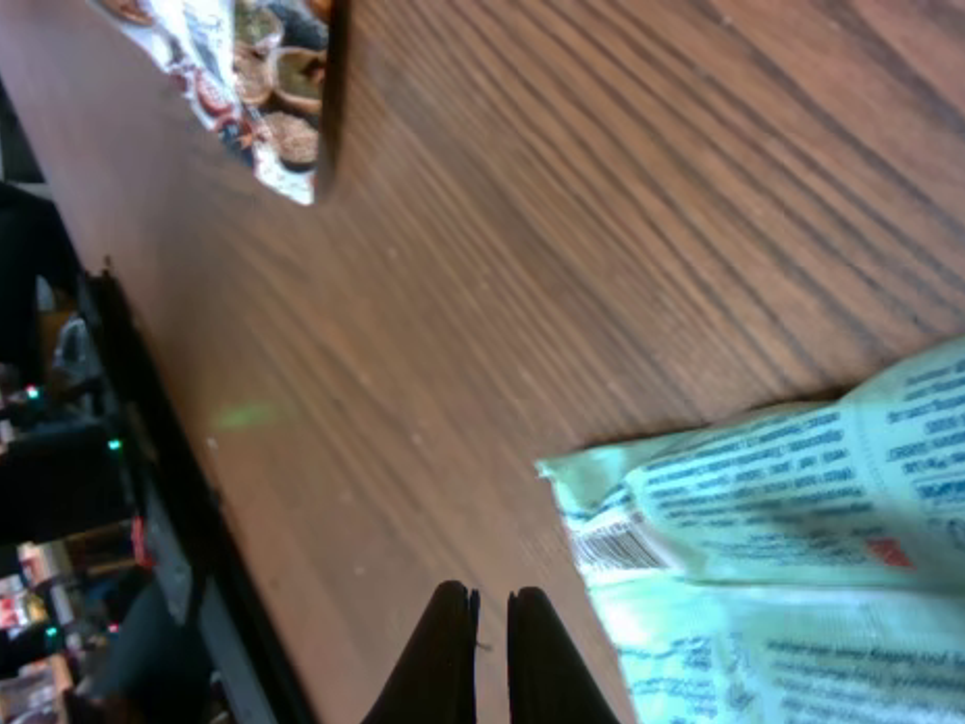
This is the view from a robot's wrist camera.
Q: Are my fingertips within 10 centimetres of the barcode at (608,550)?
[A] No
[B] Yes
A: [B]
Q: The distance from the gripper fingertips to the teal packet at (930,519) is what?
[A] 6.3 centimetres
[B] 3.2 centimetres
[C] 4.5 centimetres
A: [A]
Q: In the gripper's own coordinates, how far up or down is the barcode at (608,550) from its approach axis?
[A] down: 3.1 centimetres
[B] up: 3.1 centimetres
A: [A]
